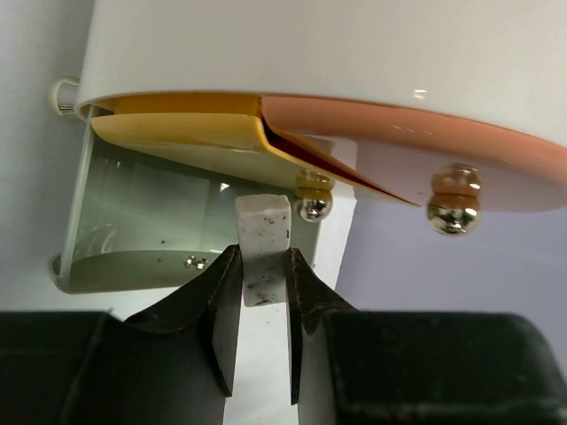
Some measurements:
From this vantage point, how far off is the pulled-out pale green drawer located at (134, 226)? No need to be exact.
Answer: About 0.26m from the camera.
Of the two, the shut yellow drawer located at (178, 133) and the grey speckled eraser located at (263, 240), which one is farther back?
Answer: Farther: the grey speckled eraser
Distance of the spot at (458, 159) from the lens? No need to be exact.
Answer: Maybe 0.09m.
